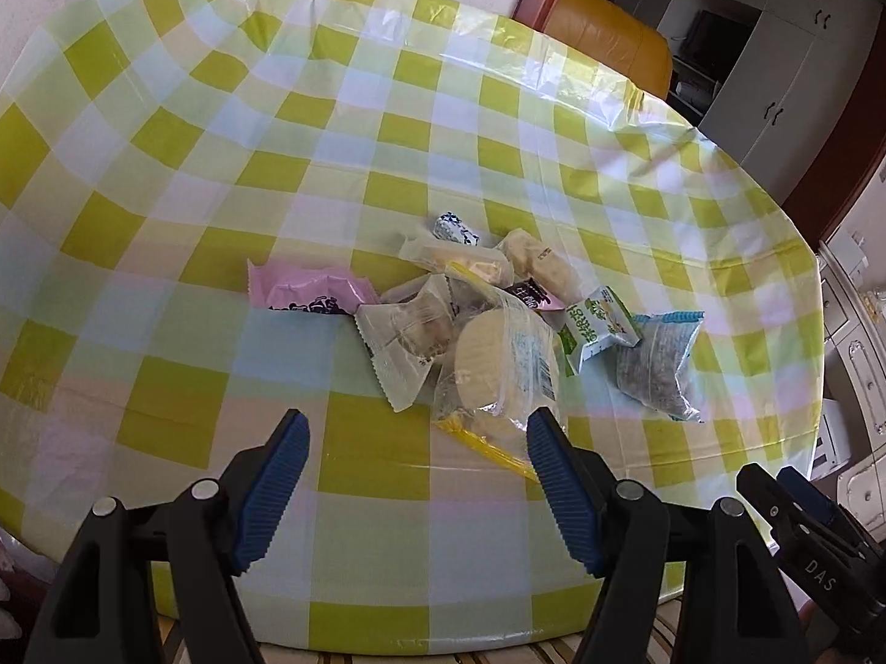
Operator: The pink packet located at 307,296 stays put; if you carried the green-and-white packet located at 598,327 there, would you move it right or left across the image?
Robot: left
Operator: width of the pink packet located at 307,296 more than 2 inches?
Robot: No
